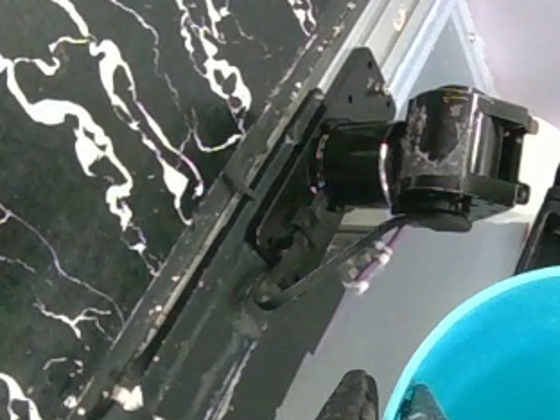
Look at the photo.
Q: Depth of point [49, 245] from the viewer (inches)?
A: Depth: 15.7 inches.
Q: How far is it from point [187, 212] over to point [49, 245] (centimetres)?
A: I get 9.5 centimetres.
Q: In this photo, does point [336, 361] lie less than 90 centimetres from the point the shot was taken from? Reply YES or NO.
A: YES
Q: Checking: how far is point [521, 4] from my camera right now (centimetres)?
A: I'd say 74.7 centimetres.
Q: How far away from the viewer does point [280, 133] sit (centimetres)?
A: About 53.7 centimetres from the camera.
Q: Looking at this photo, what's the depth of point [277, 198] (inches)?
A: 20.7 inches, roughly.
